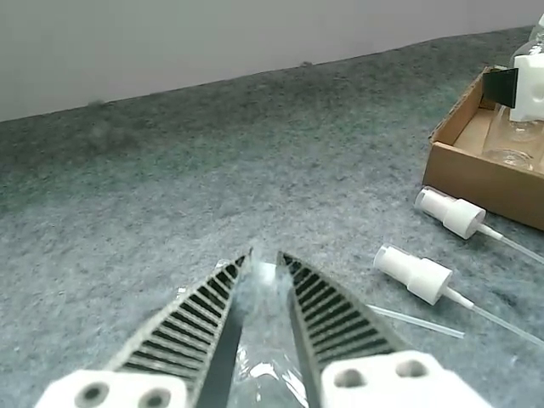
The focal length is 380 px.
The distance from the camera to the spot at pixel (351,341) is 90 millimeters.
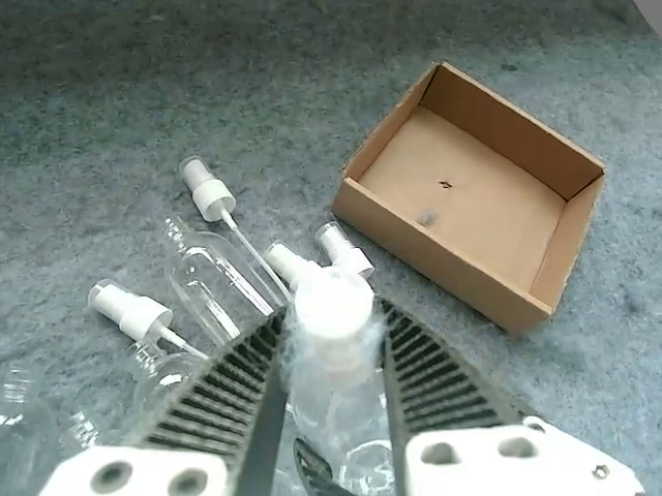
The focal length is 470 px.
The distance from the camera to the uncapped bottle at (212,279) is 277 millimeters.
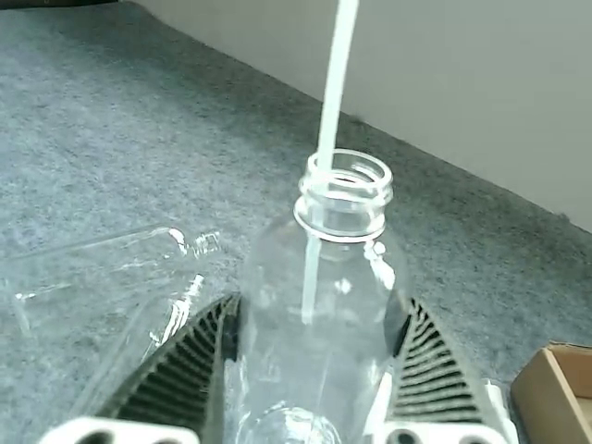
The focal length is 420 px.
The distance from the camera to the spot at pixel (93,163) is 333 millimeters.
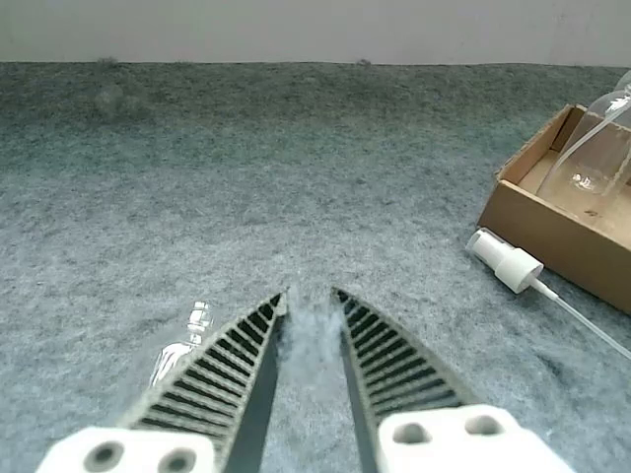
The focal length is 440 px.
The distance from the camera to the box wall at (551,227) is 276 millimeters.
